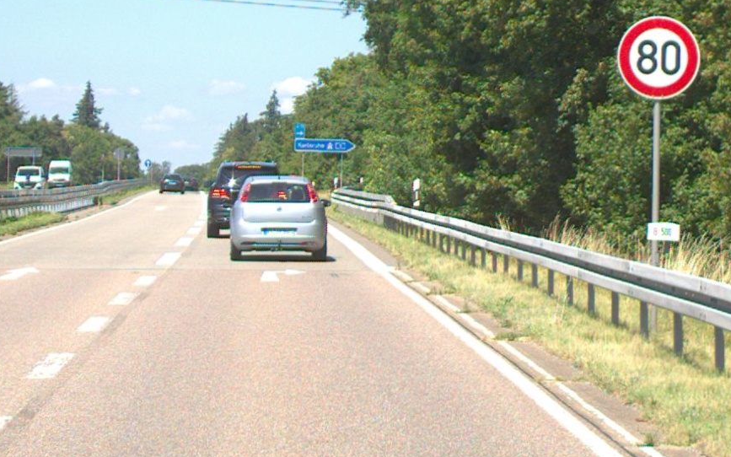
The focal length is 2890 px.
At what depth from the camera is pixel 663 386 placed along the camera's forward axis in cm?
1973

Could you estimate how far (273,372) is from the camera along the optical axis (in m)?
22.0

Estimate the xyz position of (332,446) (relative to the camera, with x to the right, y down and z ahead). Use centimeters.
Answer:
(-18, 121, 1611)

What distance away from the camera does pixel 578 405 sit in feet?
62.8

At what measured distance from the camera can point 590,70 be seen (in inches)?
2018

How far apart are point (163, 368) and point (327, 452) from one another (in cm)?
659

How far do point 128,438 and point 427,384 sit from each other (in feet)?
15.5

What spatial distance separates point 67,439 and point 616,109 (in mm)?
34813

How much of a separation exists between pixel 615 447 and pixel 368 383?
5.01 metres

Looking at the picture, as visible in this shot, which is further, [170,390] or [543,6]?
[543,6]

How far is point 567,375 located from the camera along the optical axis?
72.0 ft

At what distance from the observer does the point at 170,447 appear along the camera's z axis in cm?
1600

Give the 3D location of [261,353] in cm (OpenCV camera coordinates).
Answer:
(-87, 105, 2435)

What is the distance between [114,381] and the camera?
21.0m

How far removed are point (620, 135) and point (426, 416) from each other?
2748 centimetres

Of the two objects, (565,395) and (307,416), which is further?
(565,395)

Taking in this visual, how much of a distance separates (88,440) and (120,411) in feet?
6.09

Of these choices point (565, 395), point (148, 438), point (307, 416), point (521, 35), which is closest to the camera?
point (148, 438)

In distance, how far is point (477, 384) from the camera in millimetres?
20650

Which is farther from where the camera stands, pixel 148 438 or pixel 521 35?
pixel 521 35

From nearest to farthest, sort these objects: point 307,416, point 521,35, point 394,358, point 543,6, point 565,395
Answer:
point 307,416, point 565,395, point 394,358, point 543,6, point 521,35

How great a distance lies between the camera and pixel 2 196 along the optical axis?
2809 inches

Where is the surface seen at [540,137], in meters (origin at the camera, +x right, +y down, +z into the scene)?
(3.27, -1.68, 53.97)
